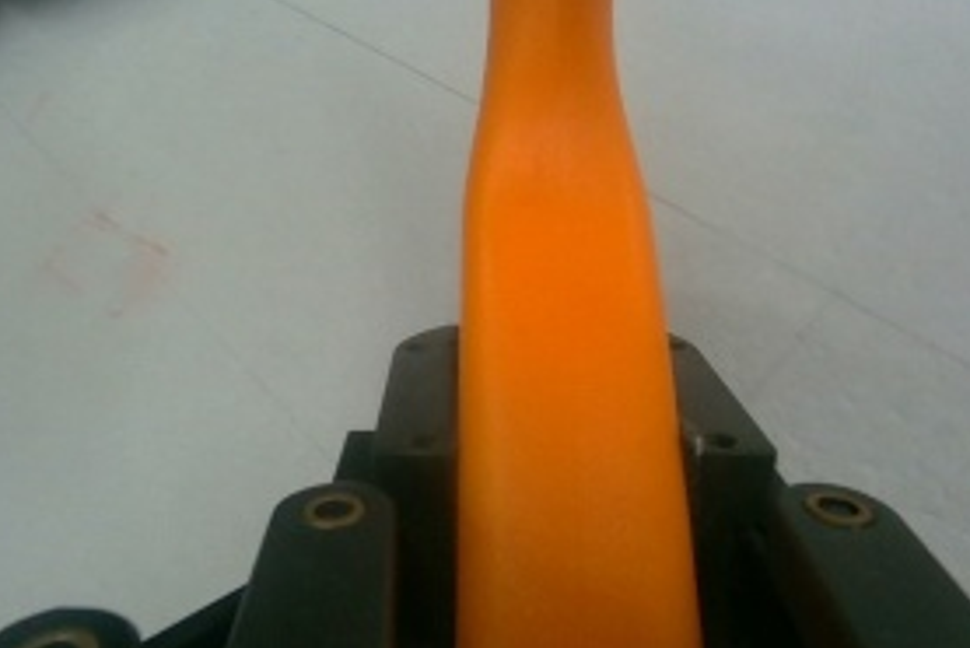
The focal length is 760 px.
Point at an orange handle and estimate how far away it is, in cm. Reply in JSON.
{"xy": [579, 611], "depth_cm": 7.0}
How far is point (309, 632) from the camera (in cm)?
5.6
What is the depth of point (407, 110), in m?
0.209
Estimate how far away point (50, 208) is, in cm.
24.7
